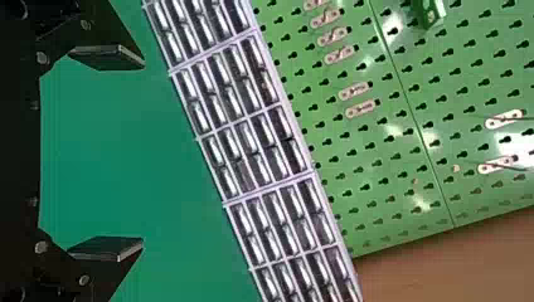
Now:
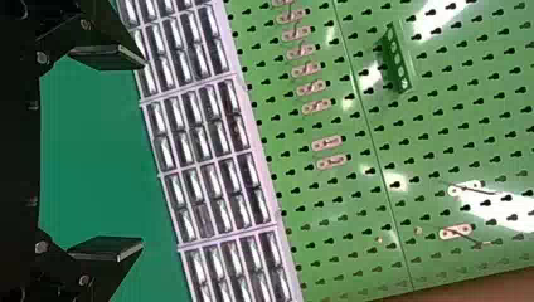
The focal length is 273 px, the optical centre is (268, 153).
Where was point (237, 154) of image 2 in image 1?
[267, 108]
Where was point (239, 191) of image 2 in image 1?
[274, 144]
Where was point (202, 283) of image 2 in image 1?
[249, 234]
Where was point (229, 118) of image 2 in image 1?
[256, 75]
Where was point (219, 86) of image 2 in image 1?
[242, 44]
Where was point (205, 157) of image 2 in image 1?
[238, 116]
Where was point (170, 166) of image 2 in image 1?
[206, 129]
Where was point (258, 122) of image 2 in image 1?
[283, 80]
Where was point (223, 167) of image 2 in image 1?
[256, 124]
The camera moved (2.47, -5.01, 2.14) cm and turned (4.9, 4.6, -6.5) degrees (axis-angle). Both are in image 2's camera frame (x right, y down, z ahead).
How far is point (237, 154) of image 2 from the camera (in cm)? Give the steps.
Match in image 1: (267, 108)
Lens distortion: small
With the camera's turn undone = (267, 108) rotated by (-4.9, -4.6, 6.5) degrees = (249, 131)
Parallax in y = 131 - 154 = -23 px
Pixels from centre = 131 - 153 = -22 px
Depth = (focal length * move down - pixels from centre * move ahead) / parallax = (273 * (-5.01) - (-22) * 2.14) / (-23) = (-1367.73 - (-47.08)) / (-23) = -1320.65 / (-23) = 57.4 cm
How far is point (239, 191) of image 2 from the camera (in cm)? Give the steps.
Match in image 1: (274, 144)
Lens distortion: small
With the camera's turn undone = (274, 144) rotated by (-4.9, -4.6, 6.5) degrees = (252, 167)
Parallax in y = 167 - 191 = -24 px
Pixels from centre = 167 - 153 = 14 px
Depth = (focal length * move down - pixels from centre * move ahead) / parallax = (273 * (-5.01) - 14 * 2.14) / (-24) = (-1367.73 - 29.96) / (-24) = -1397.69 / (-24) = 58.2 cm
